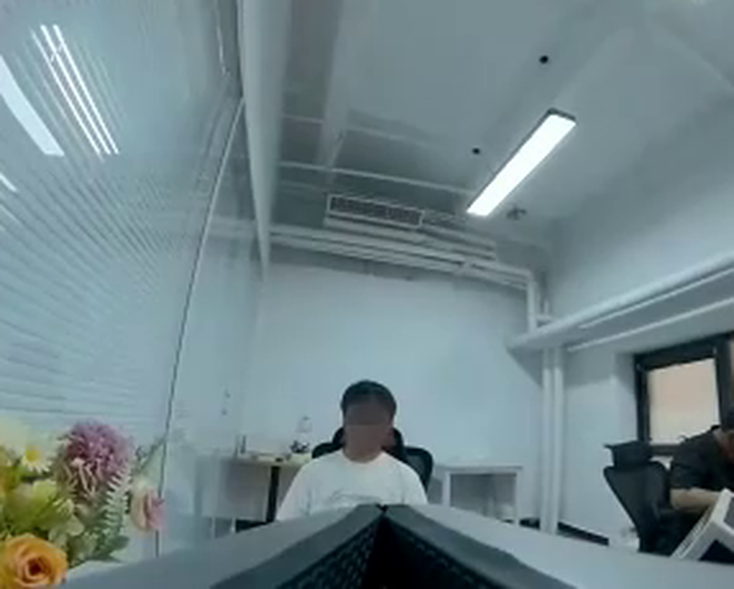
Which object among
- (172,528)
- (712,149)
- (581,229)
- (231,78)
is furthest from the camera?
(581,229)

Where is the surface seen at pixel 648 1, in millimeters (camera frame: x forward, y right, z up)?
(1575, 1535, 1659)

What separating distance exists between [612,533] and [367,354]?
9.324ft

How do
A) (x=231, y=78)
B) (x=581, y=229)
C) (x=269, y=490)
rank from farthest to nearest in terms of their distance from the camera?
(x=581, y=229), (x=269, y=490), (x=231, y=78)

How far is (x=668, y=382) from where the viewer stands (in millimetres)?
2856

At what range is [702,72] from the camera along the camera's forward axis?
6.286ft

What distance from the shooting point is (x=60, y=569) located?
16.7 centimetres

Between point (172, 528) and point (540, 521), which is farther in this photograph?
point (540, 521)

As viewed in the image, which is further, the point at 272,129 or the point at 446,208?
the point at 446,208

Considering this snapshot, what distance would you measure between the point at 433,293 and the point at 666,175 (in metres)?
2.391

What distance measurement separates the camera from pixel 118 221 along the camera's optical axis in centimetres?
71.5

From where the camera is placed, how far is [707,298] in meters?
2.224

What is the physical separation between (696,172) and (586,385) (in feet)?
7.196

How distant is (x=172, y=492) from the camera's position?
1.191 m

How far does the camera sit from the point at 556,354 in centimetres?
379.3

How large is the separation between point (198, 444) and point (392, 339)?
2347mm

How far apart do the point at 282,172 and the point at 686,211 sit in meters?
3.388

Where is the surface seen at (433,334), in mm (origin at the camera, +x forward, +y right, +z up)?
(3790, 664, -394)

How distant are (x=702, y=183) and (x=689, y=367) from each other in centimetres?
153.9

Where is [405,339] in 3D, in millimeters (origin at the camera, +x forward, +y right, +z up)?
(3716, 374, -436)

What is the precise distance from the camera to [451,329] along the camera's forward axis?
3846mm

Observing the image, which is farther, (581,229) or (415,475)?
(581,229)

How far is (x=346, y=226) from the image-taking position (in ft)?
11.518
